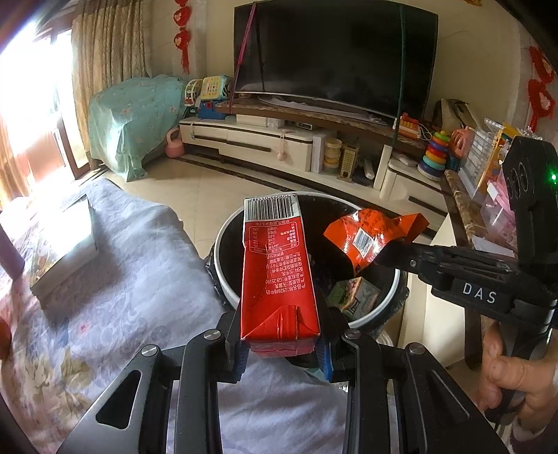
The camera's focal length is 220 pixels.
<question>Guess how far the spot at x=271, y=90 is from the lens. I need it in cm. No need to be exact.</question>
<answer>112 centimetres</answer>
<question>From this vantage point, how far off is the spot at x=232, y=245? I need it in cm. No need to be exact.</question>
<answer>25 centimetres</answer>
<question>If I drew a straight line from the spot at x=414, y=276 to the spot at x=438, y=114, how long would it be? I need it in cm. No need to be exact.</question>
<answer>91 centimetres</answer>
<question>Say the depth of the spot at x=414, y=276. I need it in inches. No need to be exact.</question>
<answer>28 inches</answer>
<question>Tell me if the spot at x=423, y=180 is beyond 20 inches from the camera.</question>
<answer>Yes</answer>
